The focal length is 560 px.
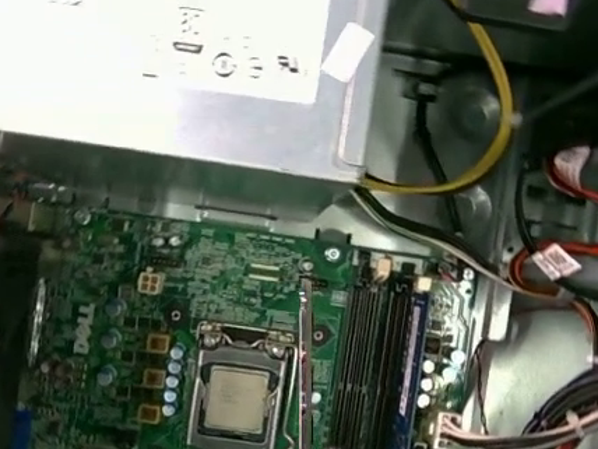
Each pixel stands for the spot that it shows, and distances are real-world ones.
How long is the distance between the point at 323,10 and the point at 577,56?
0.183 metres

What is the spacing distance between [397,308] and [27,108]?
0.660 ft

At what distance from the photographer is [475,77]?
0.316 meters

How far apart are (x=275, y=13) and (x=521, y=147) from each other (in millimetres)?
203

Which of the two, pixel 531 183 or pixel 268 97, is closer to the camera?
pixel 268 97

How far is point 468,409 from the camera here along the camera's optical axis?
0.999 ft

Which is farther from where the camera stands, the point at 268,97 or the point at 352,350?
the point at 352,350

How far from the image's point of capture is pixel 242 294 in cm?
28.9

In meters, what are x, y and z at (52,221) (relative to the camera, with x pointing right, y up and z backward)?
(-0.128, 0.001, -0.283)

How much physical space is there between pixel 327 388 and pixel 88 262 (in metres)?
0.142

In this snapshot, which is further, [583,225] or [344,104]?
[583,225]

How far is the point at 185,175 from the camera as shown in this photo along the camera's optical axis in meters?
0.188

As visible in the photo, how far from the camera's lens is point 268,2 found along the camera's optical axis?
15.3cm

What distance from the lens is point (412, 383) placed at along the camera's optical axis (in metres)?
0.271

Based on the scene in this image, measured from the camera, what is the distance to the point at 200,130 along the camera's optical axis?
150 millimetres

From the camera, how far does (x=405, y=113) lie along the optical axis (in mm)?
313

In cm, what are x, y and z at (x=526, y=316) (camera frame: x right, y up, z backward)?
(12.8, -5.2, -31.5)
